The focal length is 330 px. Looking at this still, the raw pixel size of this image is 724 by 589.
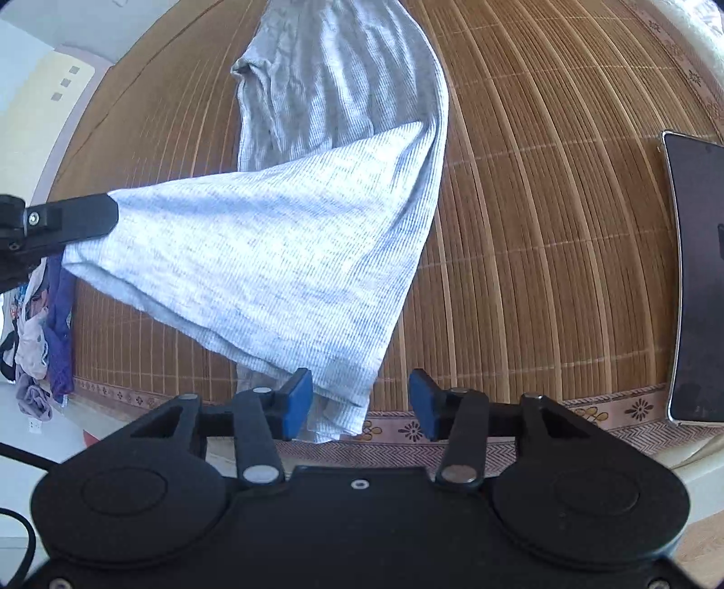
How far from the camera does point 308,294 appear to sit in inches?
6.67

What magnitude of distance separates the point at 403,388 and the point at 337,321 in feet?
0.246

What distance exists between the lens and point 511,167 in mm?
201

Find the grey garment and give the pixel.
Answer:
(272,254)

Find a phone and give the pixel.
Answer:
(697, 281)

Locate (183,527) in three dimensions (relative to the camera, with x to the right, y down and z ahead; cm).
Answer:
(-2.8, 3.7, 4.1)

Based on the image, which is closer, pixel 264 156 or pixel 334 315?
pixel 334 315

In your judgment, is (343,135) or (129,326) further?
(129,326)

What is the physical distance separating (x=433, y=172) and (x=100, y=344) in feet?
1.824

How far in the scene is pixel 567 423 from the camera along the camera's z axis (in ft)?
0.240

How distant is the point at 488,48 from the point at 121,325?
56.0 centimetres

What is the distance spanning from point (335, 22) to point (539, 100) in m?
0.253

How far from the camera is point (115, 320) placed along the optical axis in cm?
41.5

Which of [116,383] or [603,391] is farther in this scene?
[116,383]

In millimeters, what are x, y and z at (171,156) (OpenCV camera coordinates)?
(-266, -210, 401)

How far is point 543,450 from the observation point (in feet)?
0.201

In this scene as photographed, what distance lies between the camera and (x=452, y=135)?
0.223 metres

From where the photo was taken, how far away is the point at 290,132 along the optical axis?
0.951ft

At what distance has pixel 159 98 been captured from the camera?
0.500m
